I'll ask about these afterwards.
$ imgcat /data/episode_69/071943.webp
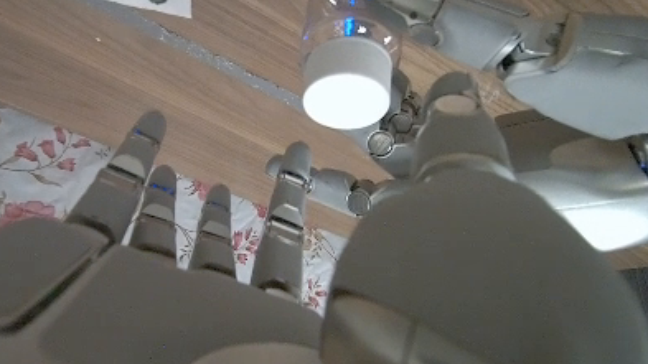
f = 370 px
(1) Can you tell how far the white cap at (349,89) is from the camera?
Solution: 15.9 cm
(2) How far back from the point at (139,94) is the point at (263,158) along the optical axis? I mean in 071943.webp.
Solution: 10.7 cm
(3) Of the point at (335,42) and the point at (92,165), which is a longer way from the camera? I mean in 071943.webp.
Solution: The point at (92,165)
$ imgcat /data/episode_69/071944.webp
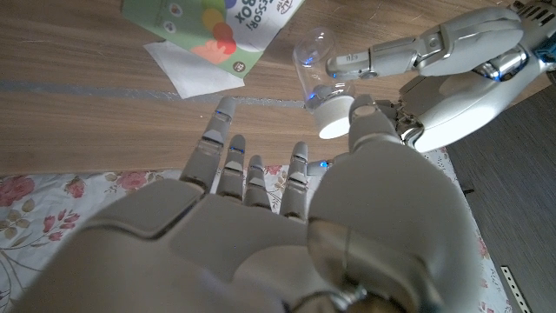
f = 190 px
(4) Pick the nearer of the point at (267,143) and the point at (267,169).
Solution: The point at (267,143)
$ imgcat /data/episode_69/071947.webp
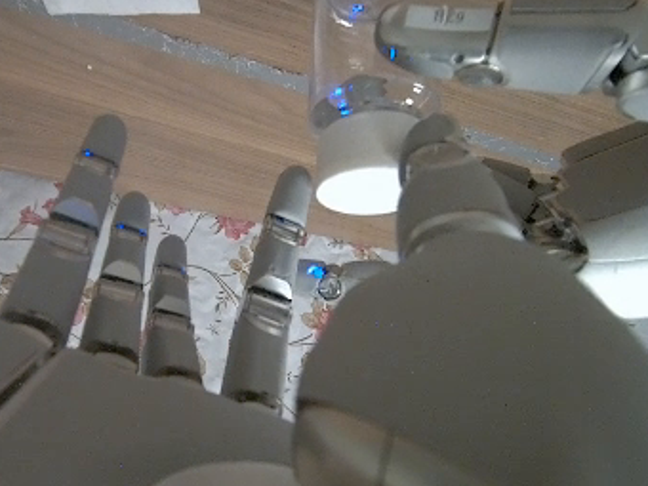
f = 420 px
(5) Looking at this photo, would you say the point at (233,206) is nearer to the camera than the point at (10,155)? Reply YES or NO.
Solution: NO
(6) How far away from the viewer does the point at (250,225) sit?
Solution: 60.6 cm
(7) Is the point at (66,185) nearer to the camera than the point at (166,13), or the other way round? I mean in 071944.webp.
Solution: The point at (166,13)
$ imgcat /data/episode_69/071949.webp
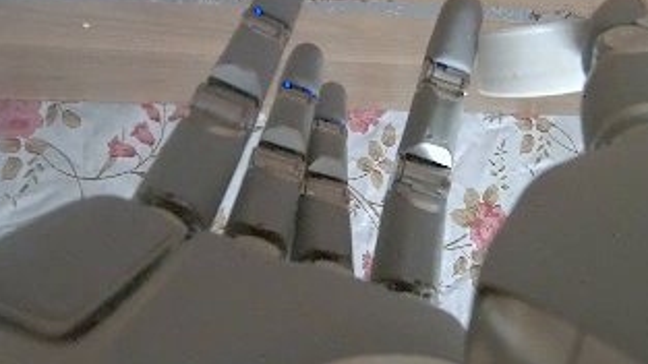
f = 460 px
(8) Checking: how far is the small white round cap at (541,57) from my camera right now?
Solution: 11.9 cm
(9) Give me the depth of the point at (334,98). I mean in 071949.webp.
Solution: 17.2 cm
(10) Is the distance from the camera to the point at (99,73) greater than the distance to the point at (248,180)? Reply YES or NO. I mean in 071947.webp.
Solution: NO
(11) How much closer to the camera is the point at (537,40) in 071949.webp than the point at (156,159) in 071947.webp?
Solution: 32.3 cm
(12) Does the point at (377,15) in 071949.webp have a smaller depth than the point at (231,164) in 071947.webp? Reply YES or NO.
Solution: YES
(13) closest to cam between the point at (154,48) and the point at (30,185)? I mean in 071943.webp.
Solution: The point at (154,48)
